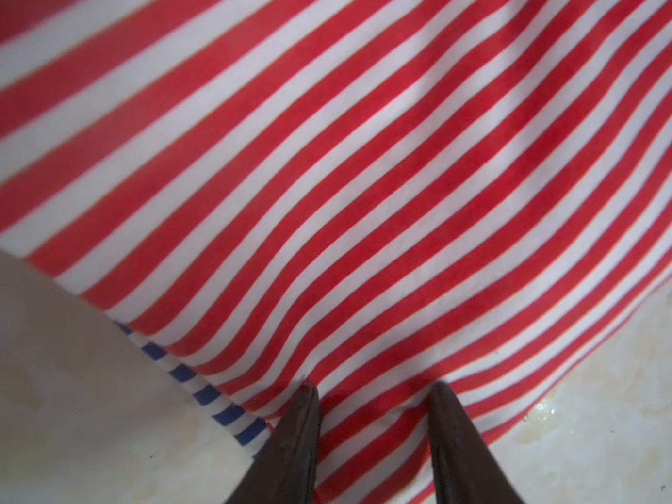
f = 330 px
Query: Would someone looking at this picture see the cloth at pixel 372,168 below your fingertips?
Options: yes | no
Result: no
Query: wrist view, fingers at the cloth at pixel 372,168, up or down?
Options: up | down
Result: up
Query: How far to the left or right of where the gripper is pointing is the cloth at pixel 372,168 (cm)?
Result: Right: 0.2 cm
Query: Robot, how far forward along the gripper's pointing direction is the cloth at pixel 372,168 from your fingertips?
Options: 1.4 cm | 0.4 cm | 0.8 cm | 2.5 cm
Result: 2.5 cm
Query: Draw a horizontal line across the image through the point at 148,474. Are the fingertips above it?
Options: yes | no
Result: yes
